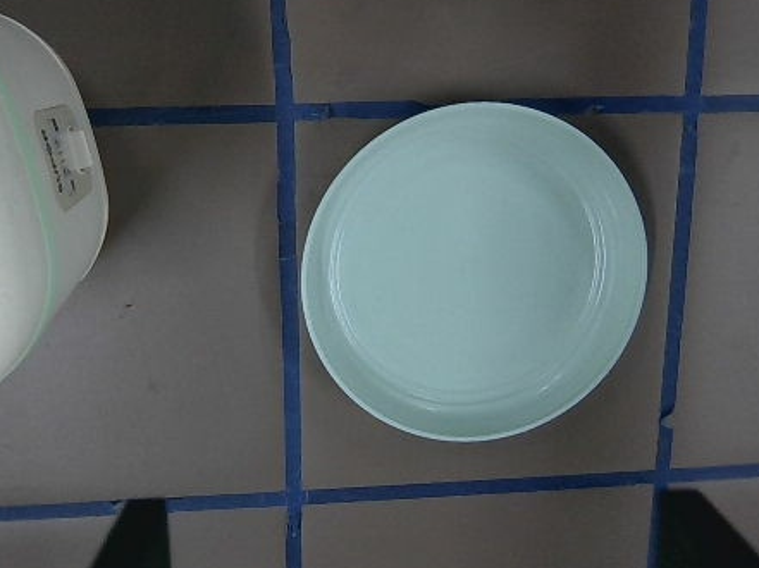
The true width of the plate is 8 in.
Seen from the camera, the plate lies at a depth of 19 in.
